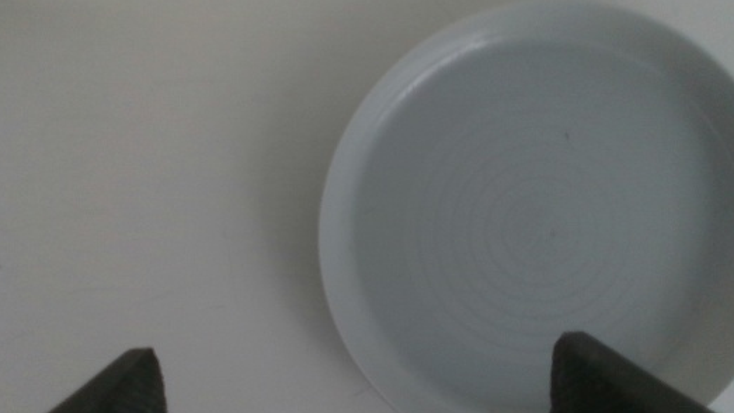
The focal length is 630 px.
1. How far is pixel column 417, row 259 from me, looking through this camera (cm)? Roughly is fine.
Approximately 26 centimetres.
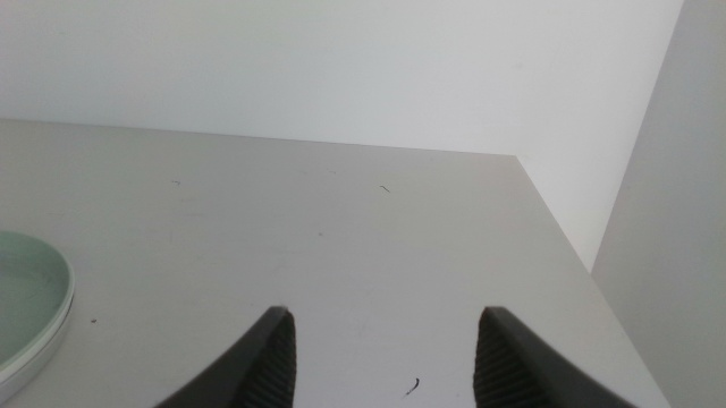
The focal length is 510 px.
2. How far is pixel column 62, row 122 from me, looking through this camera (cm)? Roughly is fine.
Approximately 63 centimetres.
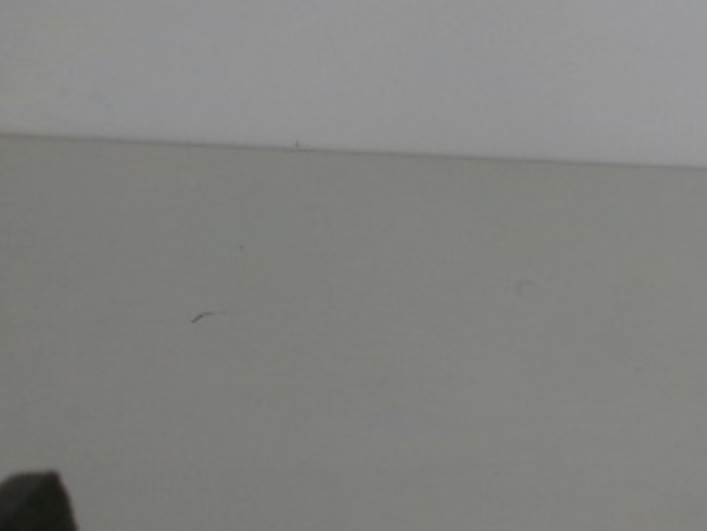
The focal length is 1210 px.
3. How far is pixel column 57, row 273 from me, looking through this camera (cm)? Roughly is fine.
Approximately 57 centimetres.
